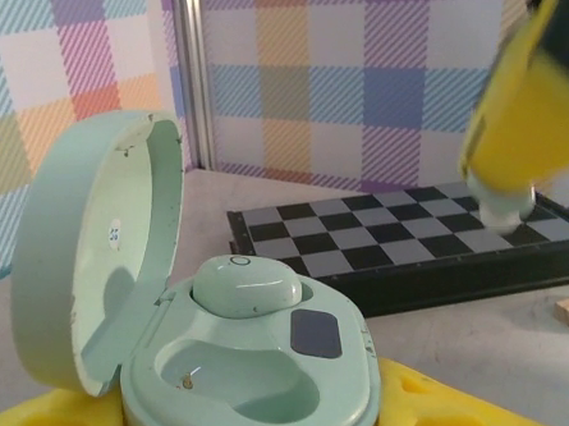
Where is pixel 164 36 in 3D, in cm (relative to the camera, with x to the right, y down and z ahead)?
(-19.5, -28.6, 79.7)

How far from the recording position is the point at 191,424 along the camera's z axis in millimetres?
62

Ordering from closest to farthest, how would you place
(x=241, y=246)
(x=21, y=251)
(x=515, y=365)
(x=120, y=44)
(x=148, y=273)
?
(x=21, y=251)
(x=148, y=273)
(x=515, y=365)
(x=241, y=246)
(x=120, y=44)

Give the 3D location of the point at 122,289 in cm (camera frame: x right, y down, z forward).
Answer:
(-3.1, 1.4, 9.3)

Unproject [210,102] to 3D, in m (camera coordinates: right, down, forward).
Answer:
(-0.131, -0.194, 0.876)

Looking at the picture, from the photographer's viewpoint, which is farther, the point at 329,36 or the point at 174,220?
the point at 329,36

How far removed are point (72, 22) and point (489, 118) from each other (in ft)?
2.043

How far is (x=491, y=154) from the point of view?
15.3 centimetres

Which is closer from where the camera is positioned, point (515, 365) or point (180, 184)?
point (180, 184)

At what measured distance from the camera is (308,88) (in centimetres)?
79.3

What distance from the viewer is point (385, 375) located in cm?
8.2

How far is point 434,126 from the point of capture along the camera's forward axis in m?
0.732

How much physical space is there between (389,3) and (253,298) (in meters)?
0.690

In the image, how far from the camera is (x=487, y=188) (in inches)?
6.30

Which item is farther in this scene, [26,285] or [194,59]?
[194,59]

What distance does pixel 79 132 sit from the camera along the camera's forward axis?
68 mm

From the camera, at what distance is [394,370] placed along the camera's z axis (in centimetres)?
8.3

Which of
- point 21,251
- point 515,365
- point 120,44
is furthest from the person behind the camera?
point 120,44

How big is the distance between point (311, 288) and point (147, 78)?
0.745 meters

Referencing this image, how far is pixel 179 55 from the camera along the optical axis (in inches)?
32.77

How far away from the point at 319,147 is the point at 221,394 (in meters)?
0.769

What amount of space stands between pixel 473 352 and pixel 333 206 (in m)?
0.230

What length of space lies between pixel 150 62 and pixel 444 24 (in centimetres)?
43.5
